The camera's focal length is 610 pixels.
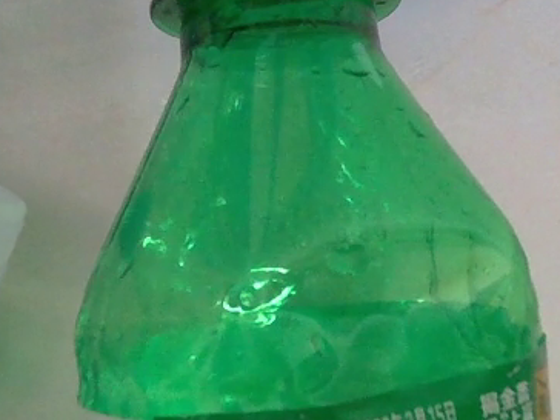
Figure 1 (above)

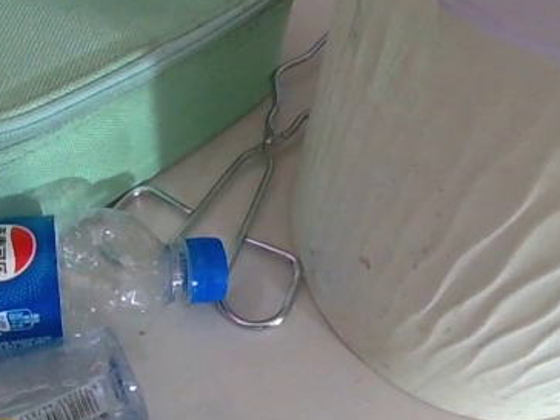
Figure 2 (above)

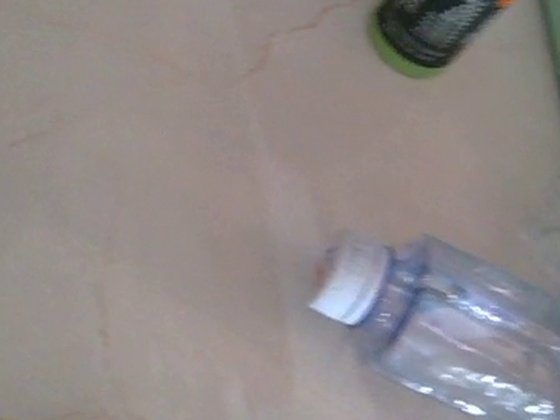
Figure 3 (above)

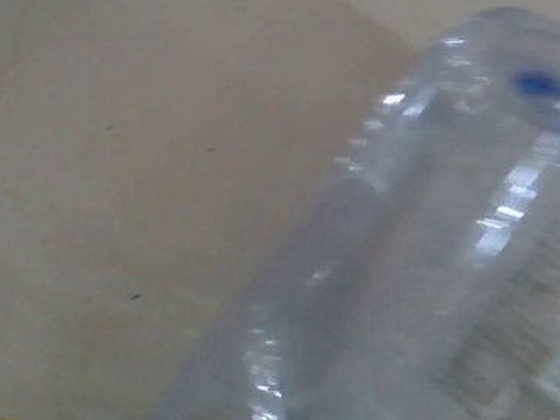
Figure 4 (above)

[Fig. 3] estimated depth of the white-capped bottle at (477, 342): 8 inches
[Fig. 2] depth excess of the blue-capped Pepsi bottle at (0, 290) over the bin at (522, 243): 2 inches
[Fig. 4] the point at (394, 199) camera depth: 5 inches
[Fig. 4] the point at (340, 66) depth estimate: 5 inches
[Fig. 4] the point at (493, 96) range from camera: 5 inches
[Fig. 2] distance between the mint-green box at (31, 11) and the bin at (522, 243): 9 inches
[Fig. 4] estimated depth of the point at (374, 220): 5 inches
